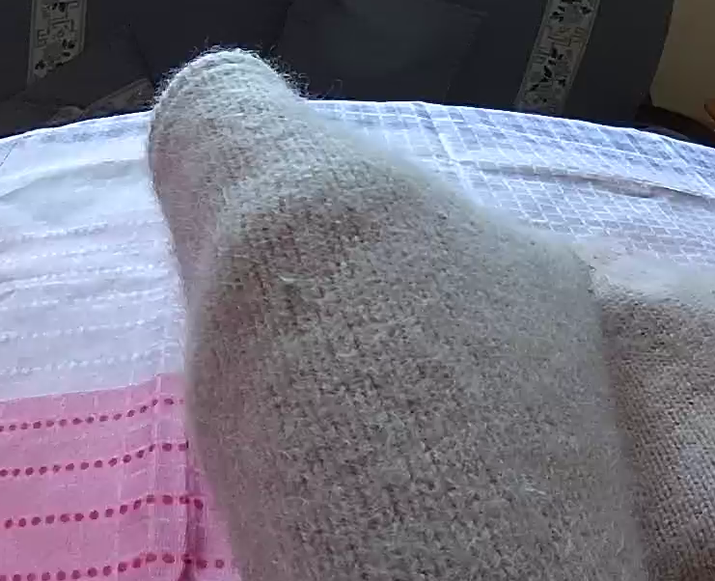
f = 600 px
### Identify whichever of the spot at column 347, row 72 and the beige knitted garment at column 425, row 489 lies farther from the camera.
spot at column 347, row 72

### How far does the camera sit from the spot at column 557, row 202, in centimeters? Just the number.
37.4

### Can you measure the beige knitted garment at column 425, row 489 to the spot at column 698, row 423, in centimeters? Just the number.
9.3

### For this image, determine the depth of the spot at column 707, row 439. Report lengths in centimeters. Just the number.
12.3

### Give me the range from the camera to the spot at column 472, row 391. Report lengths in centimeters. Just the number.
8.2

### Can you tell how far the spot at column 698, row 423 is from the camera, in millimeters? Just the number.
127

